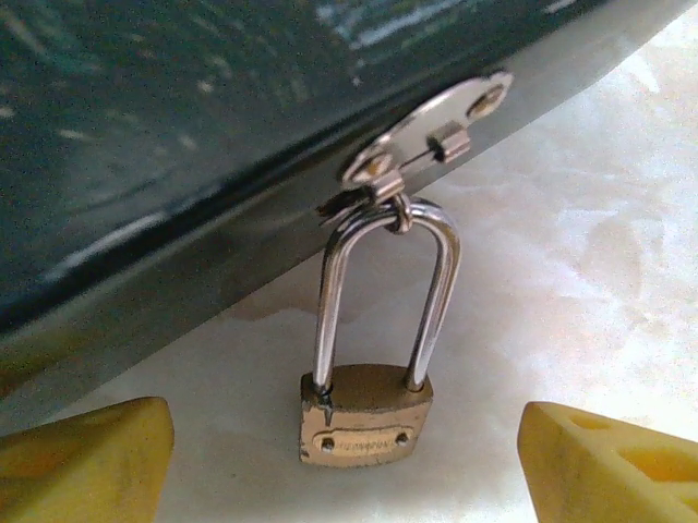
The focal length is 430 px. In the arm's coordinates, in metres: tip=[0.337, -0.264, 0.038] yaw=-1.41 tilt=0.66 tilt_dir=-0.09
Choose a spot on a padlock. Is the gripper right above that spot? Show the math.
Padlock: pixel (365, 416)
Going straight down, the gripper lands at: (344, 421)
Offset right in the image ≈ 0.004 m
Offset up in the image ≈ 0.000 m
Image right, in the arm's axes = (cos(yaw), sin(yaw)) = (cos(-1.41), sin(-1.41)) = (0.160, -0.987)
Image up, in the arm's axes = (-sin(yaw), cos(yaw)) = (0.987, 0.160)
Move = offset right * image right + offset up * image up = 0.004 * (0.160, -0.987) + 0.000 * (0.987, 0.160) = (0.001, -0.004) m
Target = tip + move = (0.337, -0.264) + (0.001, -0.004) = (0.338, -0.268) m
Length of the move = sqrt(0.001^2 + (-0.004)^2) = 0.004 m
Lined up (within 0.02 m)? 0.004 < 0.02, so yes
